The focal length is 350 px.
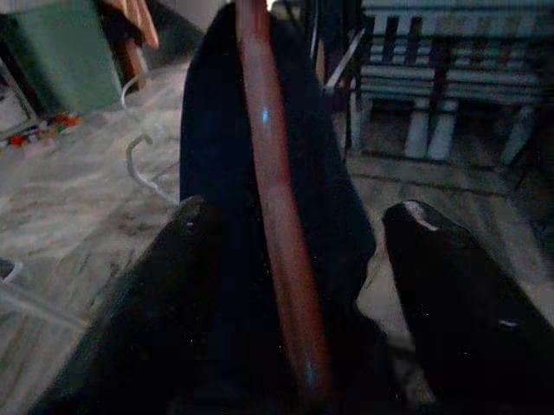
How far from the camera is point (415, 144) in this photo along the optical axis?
4.084 ft

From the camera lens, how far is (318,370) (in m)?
0.08

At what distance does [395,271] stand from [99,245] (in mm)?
1164

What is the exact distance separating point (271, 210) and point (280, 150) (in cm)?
1.9

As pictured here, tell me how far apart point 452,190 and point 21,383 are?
1.29 meters

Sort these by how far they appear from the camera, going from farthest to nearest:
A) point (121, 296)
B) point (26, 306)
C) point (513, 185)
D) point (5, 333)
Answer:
point (513, 185) → point (5, 333) → point (26, 306) → point (121, 296)

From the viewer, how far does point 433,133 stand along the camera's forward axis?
47.61 inches

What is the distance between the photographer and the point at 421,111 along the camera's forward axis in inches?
45.93

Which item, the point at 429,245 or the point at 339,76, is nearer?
the point at 429,245

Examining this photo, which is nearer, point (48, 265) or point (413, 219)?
point (413, 219)

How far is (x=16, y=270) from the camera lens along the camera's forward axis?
595mm

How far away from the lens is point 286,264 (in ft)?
0.29

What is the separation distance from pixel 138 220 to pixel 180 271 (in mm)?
1184

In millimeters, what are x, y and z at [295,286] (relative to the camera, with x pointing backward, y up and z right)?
(-87, -21, 5)

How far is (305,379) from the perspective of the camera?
7.8 cm

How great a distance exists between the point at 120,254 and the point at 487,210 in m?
1.12

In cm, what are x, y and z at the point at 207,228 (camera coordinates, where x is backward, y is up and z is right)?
(-8.5, -0.6, -1.7)

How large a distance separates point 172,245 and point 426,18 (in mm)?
1467

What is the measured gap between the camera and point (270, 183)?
0.311 ft

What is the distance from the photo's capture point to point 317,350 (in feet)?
0.27

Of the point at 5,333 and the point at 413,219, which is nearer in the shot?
the point at 413,219

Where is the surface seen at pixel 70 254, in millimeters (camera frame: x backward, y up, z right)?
(-1072, -160, -637)

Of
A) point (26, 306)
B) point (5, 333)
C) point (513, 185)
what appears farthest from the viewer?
point (513, 185)
